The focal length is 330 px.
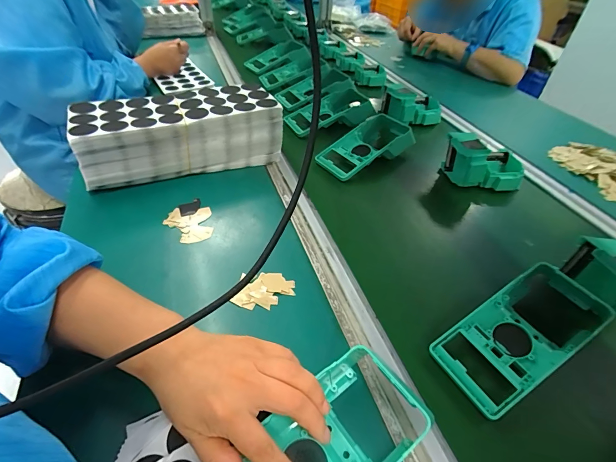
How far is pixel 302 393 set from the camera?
9.55 inches

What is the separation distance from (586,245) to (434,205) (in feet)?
0.637

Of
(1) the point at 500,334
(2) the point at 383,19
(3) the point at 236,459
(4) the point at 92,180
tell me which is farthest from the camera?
(2) the point at 383,19

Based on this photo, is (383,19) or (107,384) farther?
(383,19)

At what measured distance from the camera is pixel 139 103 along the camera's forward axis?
514 mm

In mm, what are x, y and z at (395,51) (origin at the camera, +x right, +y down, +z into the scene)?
(304, -621, 1133)

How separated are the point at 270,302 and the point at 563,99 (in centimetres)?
167.8

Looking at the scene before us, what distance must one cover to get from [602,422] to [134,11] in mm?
1221

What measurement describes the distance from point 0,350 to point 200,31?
119.6cm

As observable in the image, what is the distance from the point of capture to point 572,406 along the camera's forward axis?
0.317 meters

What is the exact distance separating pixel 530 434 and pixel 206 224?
427 millimetres

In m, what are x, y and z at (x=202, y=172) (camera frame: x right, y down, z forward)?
(-0.175, -0.096, 0.545)

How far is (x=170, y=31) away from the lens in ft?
3.617

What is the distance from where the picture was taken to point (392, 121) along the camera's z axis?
2.056 ft

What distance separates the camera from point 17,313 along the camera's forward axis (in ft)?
0.750

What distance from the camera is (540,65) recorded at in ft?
4.632

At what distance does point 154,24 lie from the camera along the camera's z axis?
1.087 m

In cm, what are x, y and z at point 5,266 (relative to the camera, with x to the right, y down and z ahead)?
(-22.4, 2.6, 24.2)

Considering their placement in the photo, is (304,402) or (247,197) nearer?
(304,402)

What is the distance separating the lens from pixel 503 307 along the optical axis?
35.8 cm

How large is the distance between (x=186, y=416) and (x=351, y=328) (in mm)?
182

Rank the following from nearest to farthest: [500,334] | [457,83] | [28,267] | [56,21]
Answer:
[28,267]
[500,334]
[56,21]
[457,83]

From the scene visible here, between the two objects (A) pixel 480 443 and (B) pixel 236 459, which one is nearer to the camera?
(B) pixel 236 459
